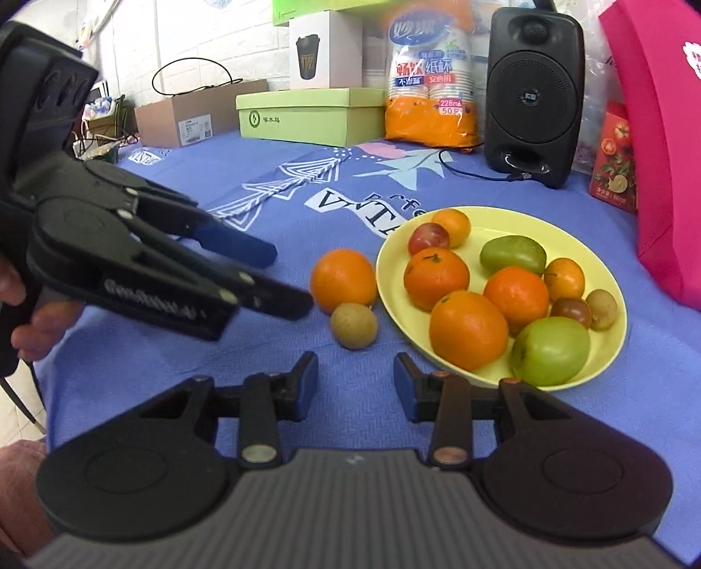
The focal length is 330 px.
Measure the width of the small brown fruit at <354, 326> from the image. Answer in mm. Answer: Something like 26 millimetres.
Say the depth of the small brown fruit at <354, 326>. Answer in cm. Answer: The camera is 17.5 centimetres from the small brown fruit at <354, 326>.
